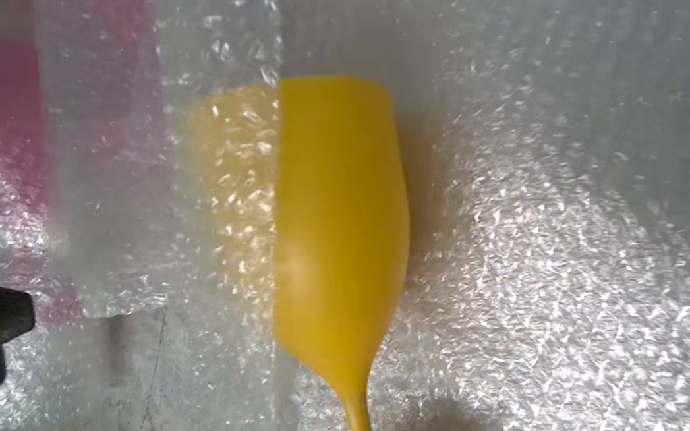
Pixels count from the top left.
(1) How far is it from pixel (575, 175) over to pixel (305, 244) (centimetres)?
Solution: Around 11.2 centimetres.
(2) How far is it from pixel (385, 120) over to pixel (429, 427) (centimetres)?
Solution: Around 14.1 centimetres.
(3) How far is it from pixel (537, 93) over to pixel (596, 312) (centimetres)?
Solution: Around 9.1 centimetres.
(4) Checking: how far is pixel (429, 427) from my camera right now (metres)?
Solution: Around 0.215 metres.
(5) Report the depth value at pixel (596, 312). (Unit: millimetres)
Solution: Around 167 millimetres.
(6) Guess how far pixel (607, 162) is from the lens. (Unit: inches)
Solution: Around 6.4 inches.
